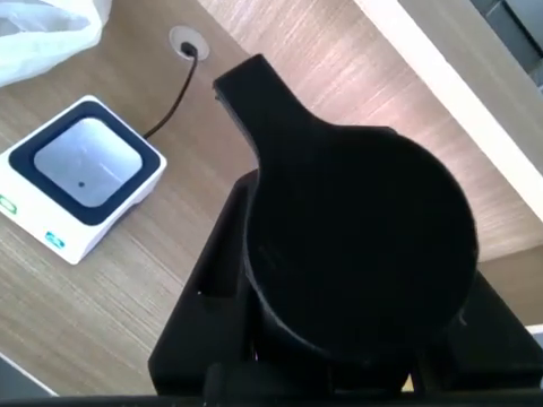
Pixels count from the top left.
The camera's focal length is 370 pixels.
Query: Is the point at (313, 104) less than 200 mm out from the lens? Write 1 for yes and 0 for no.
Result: 0
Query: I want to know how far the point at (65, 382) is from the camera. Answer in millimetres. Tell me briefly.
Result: I'd say 304 mm.
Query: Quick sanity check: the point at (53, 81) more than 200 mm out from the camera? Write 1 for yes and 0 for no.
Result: 1
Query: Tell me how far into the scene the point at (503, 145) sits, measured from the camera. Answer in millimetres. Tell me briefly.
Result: Estimated at 326 mm.
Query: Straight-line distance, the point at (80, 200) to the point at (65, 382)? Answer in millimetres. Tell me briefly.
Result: Roughly 149 mm.
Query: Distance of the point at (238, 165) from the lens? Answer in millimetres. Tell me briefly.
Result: The camera is 489 mm from the point at (238, 165).
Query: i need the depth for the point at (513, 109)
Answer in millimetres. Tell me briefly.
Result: 357 mm.
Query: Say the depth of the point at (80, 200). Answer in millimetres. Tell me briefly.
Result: Approximately 304 mm.
